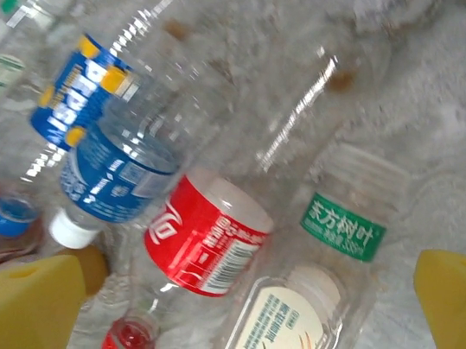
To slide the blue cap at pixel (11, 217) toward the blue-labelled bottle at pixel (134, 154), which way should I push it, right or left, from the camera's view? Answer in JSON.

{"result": "right"}

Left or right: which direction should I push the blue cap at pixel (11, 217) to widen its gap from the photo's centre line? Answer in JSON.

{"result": "left"}

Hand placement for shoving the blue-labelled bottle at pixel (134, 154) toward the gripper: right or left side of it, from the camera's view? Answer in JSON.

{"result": "left"}

